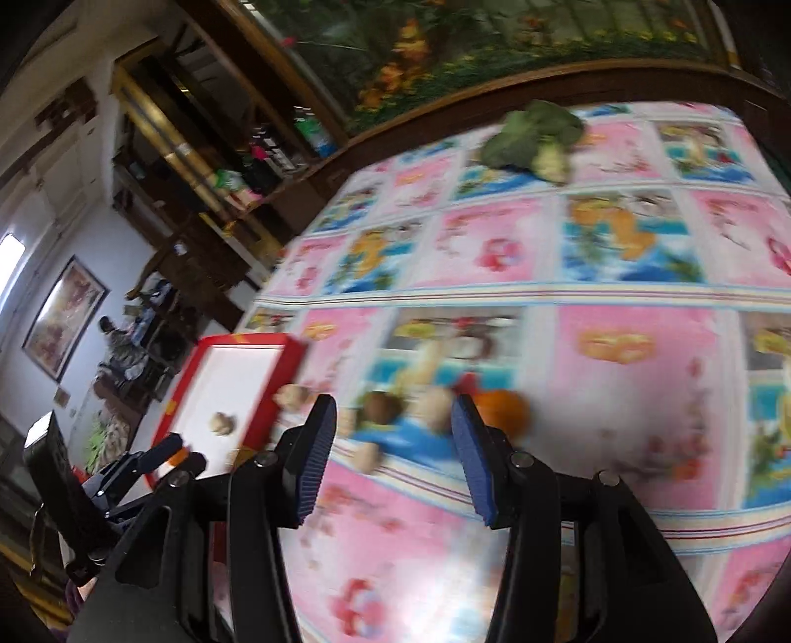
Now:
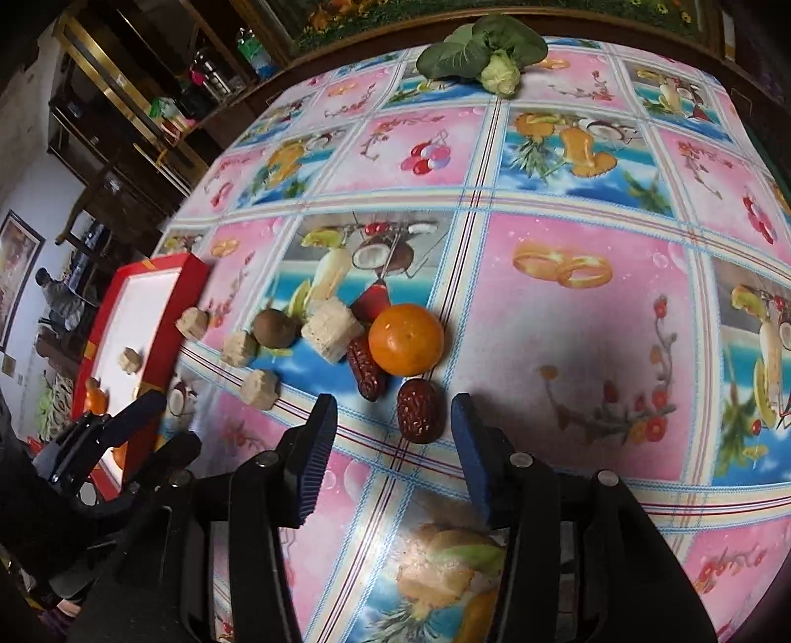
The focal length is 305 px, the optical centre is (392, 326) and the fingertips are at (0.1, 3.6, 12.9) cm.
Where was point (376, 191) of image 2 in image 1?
[460, 287]
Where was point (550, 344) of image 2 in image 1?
[608, 411]
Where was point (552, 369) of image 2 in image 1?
[610, 431]
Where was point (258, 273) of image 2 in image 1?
[359, 358]
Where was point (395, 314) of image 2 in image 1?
[486, 396]
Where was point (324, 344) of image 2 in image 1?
[429, 422]
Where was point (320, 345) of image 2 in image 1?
[426, 423]
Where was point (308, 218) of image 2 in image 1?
[401, 311]
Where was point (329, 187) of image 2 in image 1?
[417, 281]
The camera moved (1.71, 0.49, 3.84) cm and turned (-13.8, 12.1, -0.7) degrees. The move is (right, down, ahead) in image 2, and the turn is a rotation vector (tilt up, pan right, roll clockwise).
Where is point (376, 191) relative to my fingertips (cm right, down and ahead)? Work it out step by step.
Match in image 1: (460, 287)
Lens distortion: too large to triangulate
Depth by eye ≈ 20.7 cm
Right of the camera ≈ -1.2 cm
Down from the camera ≈ -9.8 cm
Offset = (right, down, depth) − fingertips = (-1.2, -9.8, 20.7) − (0.1, 3.6, 12.9) = (-1.3, -13.4, 7.8) cm
Between the fingers? no
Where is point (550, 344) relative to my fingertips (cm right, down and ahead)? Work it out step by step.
Match in image 1: (608, 411)
Lens distortion: too large to triangulate
Depth by eye ≈ 12.2 cm
Right of the camera ≈ 7.0 cm
Down from the camera ≈ 0.8 cm
Offset = (right, down, depth) − fingertips = (7.0, 0.8, 12.2) − (0.1, 3.6, 12.9) = (6.9, -2.8, -0.7) cm
Between the fingers? no
